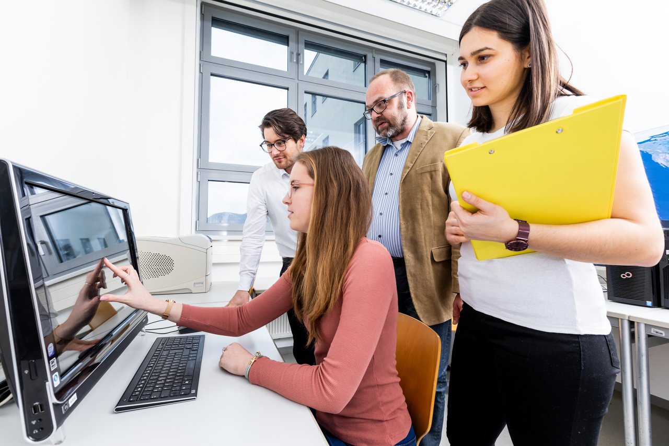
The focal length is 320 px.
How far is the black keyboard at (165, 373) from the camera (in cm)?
74.6
